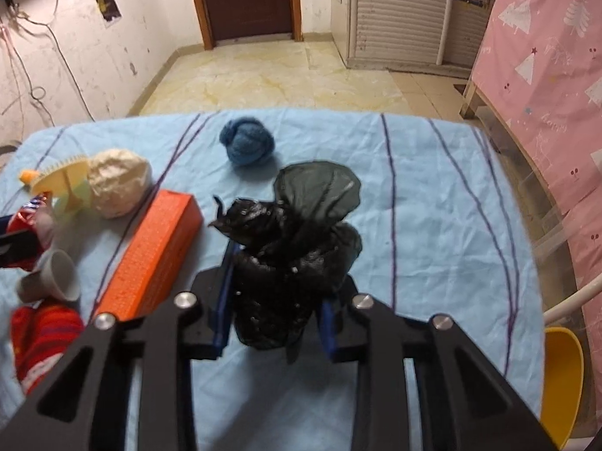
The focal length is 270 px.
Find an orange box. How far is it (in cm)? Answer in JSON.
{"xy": [145, 275], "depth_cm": 11.9}
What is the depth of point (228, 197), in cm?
17.4
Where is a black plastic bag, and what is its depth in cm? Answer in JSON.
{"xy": [298, 254], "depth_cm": 8.7}
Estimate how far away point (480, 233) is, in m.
0.133
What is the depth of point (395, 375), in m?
0.048
